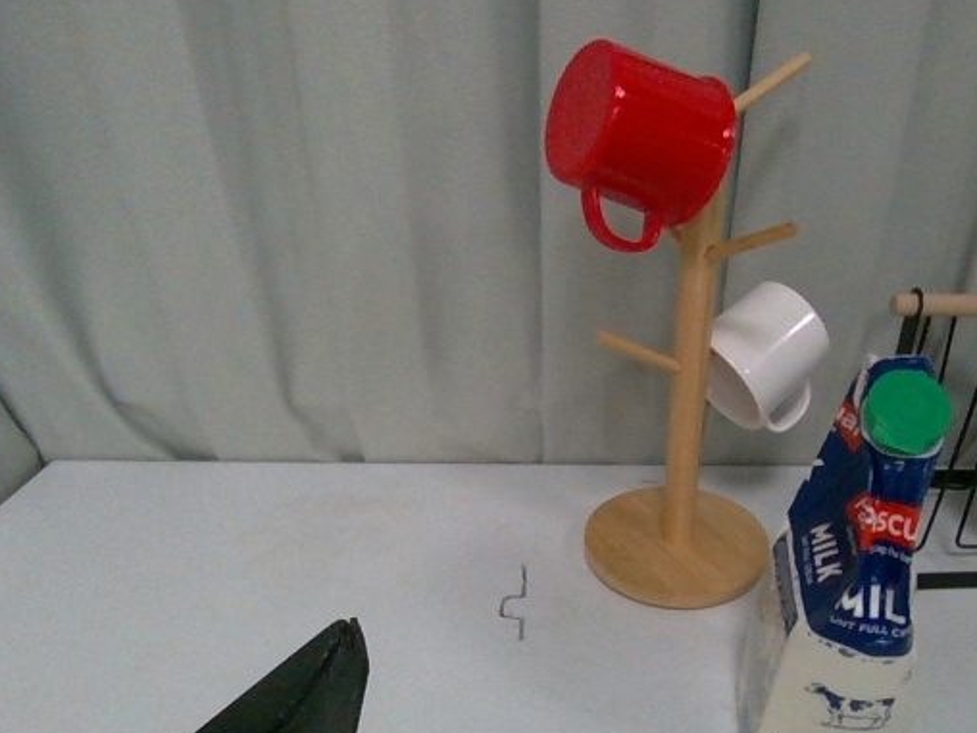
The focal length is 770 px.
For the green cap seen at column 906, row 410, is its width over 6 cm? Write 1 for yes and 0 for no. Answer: 0
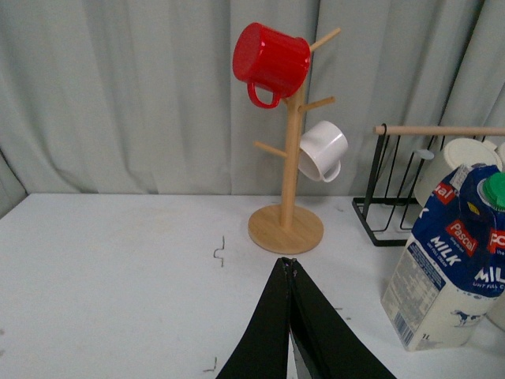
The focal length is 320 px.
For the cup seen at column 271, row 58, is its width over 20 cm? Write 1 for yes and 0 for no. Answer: 0
